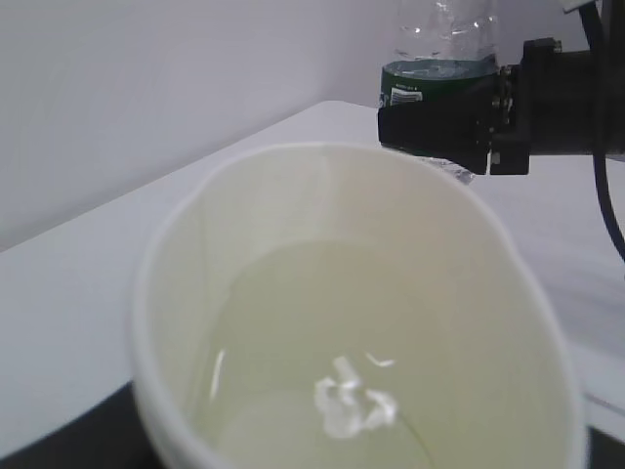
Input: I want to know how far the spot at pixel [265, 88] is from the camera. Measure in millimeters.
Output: 632 millimeters.
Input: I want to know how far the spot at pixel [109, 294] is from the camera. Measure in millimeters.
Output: 371 millimeters.
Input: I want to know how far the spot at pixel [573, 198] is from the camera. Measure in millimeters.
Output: 510 millimeters.
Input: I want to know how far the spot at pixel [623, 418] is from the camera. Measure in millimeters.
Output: 284 millimeters.
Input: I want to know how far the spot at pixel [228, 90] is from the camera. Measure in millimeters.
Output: 567 millimeters.
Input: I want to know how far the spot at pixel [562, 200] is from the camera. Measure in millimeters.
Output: 507 millimeters.
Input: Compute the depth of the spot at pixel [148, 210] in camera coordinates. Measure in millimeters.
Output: 477 millimeters.
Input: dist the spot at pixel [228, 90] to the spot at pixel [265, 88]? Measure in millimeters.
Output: 78 millimeters.
